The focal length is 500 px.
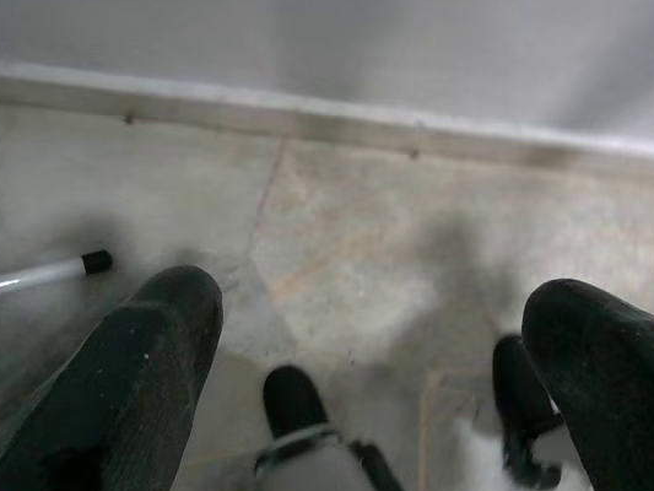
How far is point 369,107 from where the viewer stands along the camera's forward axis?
0.592 m

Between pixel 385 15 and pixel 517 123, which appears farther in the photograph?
pixel 517 123

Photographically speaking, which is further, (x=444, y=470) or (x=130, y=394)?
(x=444, y=470)

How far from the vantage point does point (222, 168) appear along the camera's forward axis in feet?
2.178

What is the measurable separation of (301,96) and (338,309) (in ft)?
0.885

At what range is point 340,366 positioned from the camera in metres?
0.638

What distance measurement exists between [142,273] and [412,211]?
363 millimetres

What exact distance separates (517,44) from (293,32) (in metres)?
0.201

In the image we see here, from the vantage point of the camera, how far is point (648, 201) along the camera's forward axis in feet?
2.241

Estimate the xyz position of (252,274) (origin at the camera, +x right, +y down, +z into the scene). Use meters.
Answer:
(-0.096, 0.037, 0.649)

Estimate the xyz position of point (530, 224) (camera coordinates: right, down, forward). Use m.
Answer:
(0.279, -0.029, 0.669)

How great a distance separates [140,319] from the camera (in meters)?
0.073

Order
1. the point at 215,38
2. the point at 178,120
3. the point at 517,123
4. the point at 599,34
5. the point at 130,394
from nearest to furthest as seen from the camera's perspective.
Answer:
the point at 130,394, the point at 599,34, the point at 215,38, the point at 517,123, the point at 178,120

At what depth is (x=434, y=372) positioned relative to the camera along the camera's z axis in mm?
639

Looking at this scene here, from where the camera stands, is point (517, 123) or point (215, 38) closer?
point (215, 38)

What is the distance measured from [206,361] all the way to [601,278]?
27.44 inches

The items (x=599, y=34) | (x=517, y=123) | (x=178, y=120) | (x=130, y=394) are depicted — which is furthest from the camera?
(x=178, y=120)

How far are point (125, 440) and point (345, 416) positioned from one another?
1.983ft

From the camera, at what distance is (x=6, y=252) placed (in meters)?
0.645

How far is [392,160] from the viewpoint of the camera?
672 millimetres

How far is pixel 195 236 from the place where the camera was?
653mm

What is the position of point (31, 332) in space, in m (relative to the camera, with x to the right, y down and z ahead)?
(-0.375, 0.110, 0.636)

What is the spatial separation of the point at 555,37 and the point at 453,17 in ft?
0.299
